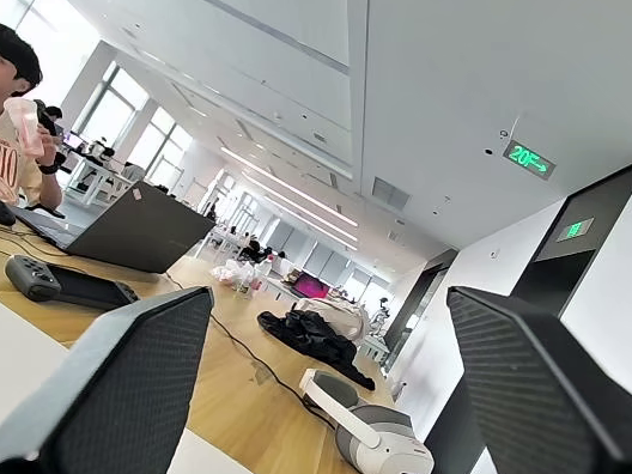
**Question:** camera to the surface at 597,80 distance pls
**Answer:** 187.9 cm

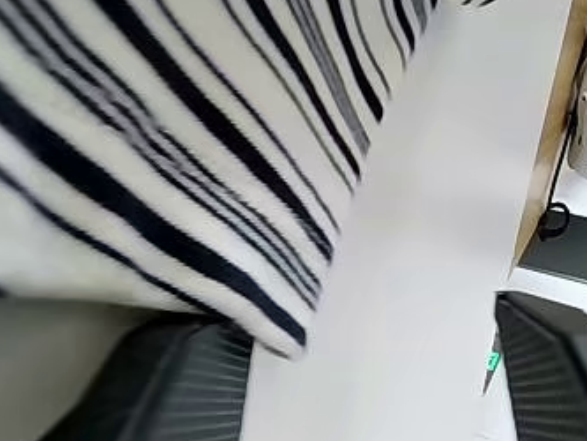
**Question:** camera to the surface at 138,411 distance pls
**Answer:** 6.6 cm

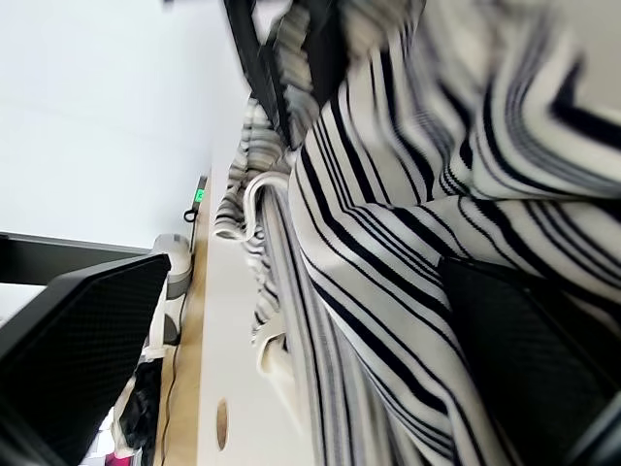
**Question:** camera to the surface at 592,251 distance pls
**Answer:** 6.3 cm

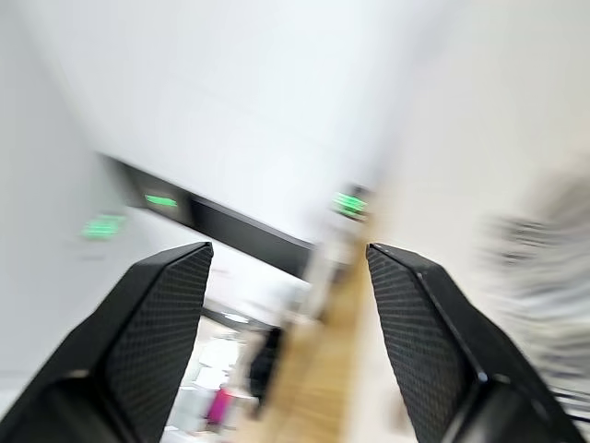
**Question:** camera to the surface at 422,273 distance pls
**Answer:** 7.0 cm

